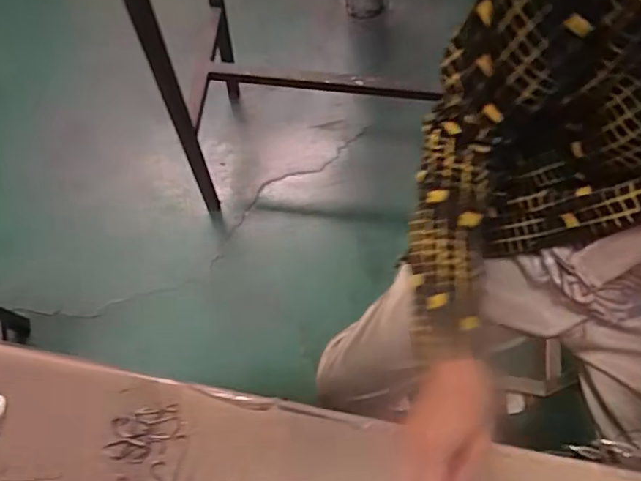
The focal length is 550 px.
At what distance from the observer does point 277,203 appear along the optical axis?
1.471 m

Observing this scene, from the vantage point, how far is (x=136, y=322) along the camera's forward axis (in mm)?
1355

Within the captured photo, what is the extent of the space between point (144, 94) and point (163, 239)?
18.24 inches

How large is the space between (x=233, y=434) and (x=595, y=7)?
0.438 metres

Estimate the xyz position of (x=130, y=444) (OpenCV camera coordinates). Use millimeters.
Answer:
(-174, 186, 494)

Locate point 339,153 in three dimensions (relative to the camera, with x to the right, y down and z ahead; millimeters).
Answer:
(53, -243, 1534)

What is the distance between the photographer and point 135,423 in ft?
1.641

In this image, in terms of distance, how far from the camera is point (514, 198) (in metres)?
0.584

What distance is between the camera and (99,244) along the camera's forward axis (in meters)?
1.421

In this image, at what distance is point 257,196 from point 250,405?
3.274 feet

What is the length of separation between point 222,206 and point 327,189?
0.932 ft

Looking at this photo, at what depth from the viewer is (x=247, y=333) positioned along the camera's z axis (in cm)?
137.9

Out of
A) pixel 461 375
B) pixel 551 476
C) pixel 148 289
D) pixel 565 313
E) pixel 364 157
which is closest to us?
pixel 461 375

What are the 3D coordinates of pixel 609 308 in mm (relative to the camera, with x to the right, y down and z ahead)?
(302, 71, 577)

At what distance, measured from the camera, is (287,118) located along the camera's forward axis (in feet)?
5.359

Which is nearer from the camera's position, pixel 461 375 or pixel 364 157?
pixel 461 375

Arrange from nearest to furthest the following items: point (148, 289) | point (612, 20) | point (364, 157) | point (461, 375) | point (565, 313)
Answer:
point (612, 20) → point (461, 375) → point (565, 313) → point (148, 289) → point (364, 157)

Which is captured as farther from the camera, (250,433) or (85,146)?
(85,146)

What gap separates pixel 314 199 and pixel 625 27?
3.741 feet

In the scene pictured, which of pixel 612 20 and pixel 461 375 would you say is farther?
pixel 461 375

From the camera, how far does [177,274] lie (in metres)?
1.406

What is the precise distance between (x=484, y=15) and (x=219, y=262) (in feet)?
3.556

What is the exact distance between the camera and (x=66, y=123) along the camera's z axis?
1410 mm
